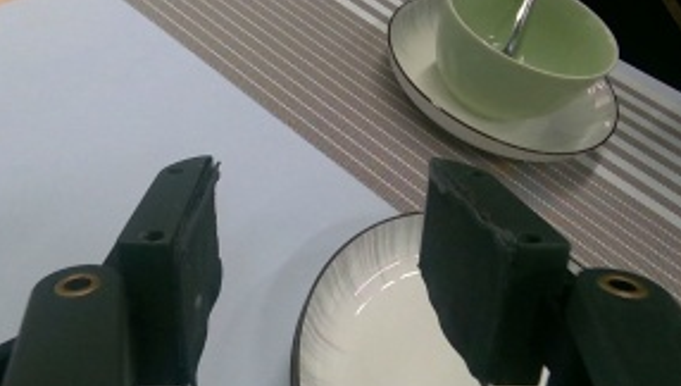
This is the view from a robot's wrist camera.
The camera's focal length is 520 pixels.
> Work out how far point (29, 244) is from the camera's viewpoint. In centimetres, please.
24.6 centimetres.
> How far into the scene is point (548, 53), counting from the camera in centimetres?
41.3 centimetres.
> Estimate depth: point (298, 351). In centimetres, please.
21.1 centimetres.
